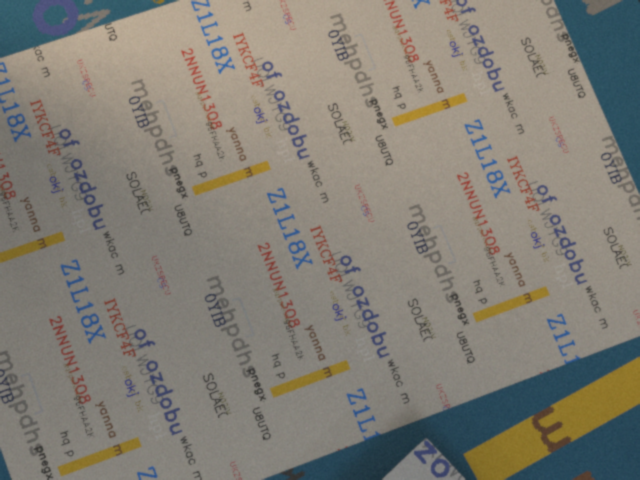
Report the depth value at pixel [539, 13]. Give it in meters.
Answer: Roughly 0.831 m
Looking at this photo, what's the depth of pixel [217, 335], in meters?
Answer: Roughly 0.778 m
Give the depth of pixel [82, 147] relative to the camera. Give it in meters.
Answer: Roughly 0.792 m
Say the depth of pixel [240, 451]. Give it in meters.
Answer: Roughly 0.766 m
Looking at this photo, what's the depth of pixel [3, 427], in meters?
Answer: Roughly 0.758 m
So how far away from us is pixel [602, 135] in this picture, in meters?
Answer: Roughly 0.819 m
